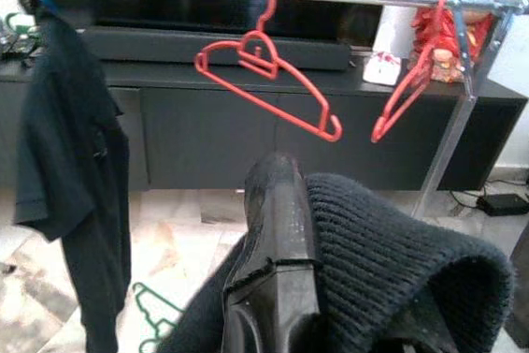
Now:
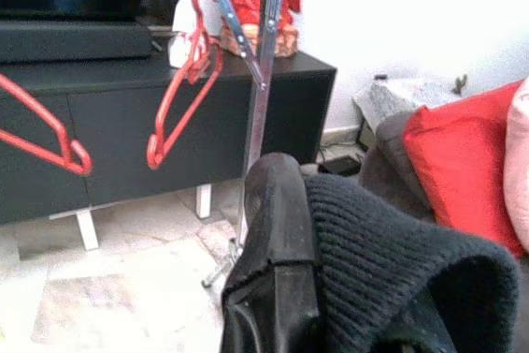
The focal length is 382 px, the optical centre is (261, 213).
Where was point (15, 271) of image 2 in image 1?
[198, 229]
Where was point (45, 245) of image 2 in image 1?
[220, 215]
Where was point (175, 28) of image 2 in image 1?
[374, 48]
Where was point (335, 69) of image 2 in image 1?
[526, 99]
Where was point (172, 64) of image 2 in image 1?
[365, 78]
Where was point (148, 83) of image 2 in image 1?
[342, 92]
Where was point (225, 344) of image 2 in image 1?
on the gripper
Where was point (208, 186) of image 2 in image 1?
hidden
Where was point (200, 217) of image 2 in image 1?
hidden
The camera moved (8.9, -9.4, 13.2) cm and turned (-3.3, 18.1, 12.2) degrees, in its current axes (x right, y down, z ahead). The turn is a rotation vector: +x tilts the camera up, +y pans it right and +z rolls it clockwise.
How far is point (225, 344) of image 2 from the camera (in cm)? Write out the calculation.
In image 1: it moves with the camera, so can't triangulate
Estimated depth ≈ 7.5 cm
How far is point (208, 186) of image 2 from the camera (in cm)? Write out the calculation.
In image 1: hidden, so can't triangulate
Estimated depth ≈ 131.9 cm
